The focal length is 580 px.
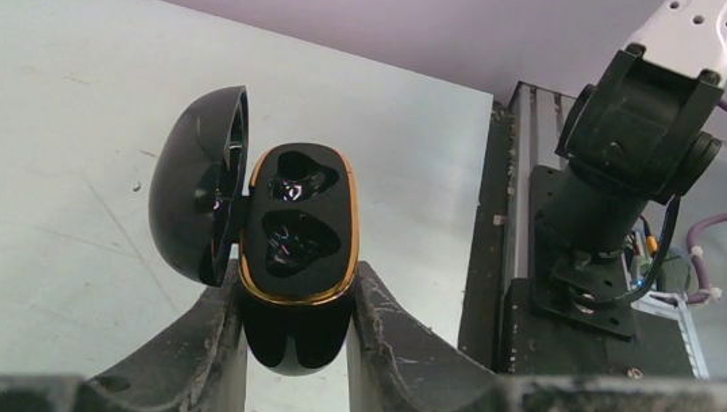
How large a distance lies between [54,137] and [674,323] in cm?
49.0

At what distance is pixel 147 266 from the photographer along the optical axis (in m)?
0.364

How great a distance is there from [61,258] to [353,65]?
0.433 metres

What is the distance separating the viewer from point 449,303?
402 mm

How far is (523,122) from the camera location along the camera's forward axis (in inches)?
25.57

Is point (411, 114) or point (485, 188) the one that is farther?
point (411, 114)

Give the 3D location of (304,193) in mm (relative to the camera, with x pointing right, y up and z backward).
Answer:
(-13, 3, -125)

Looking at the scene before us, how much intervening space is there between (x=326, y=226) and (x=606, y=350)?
0.331 meters

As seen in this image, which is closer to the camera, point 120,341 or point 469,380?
point 469,380

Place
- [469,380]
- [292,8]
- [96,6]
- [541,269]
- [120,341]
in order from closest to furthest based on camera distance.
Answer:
[469,380] → [120,341] → [541,269] → [96,6] → [292,8]

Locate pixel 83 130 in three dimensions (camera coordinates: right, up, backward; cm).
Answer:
(-23.5, 6.3, -46.5)

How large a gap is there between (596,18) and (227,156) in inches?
26.70

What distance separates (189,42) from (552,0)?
16.49 inches

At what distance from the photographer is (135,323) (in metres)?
0.327

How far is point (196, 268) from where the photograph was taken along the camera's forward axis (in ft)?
0.326

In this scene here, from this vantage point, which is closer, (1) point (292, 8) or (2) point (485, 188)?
(2) point (485, 188)

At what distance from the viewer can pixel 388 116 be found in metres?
0.604

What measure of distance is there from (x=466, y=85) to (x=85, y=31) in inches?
18.21

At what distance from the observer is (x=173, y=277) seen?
1.184 feet

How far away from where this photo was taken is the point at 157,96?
537mm

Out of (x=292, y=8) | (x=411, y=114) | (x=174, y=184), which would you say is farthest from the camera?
(x=292, y=8)

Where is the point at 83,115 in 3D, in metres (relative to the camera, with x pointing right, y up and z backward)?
(-0.244, 0.079, -0.485)

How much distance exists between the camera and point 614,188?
414 millimetres
